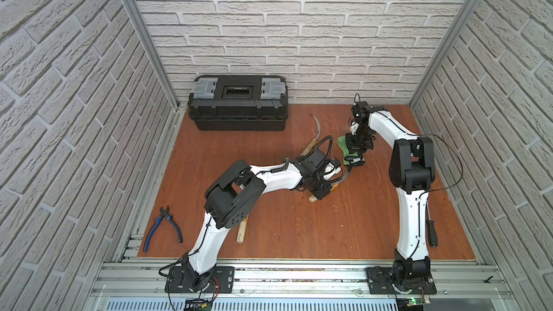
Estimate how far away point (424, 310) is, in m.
0.720
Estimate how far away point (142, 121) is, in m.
0.988
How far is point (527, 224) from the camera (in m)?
0.683
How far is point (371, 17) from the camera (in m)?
0.942
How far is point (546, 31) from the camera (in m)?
0.627
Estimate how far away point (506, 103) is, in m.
0.741
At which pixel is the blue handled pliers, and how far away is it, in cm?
(164, 213), 87.6 cm
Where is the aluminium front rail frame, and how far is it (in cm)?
(338, 281), 77.2 cm
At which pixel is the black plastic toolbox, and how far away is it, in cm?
(216, 102), 99.7 cm
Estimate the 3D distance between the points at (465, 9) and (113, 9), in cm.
120.3
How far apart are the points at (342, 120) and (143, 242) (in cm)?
92.3
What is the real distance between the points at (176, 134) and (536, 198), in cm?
126.3
